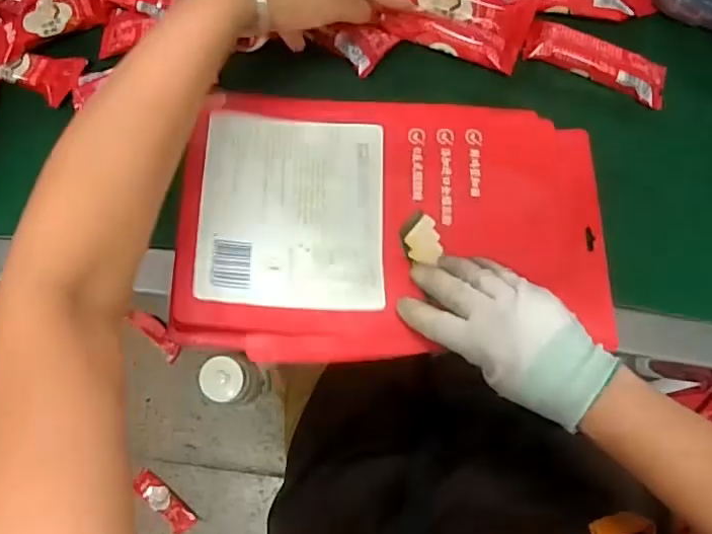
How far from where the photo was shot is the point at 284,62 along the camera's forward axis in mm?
548

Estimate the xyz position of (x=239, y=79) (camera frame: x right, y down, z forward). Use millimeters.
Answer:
(-105, -175, 550)

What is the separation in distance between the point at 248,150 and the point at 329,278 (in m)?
0.12

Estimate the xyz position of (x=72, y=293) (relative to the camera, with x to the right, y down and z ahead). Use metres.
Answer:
(-0.140, 0.009, 0.287)

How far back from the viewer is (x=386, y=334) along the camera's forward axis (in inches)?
18.60

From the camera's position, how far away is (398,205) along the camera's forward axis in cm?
51.3

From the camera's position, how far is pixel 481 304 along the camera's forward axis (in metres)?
0.42

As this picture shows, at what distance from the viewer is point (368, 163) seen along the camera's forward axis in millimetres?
517

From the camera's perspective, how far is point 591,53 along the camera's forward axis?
0.53 m

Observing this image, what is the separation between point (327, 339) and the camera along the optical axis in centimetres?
46.5

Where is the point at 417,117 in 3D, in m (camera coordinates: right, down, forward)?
(0.052, -0.130, 0.526)

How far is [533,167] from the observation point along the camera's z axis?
518 millimetres

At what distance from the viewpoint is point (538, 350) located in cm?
39.6
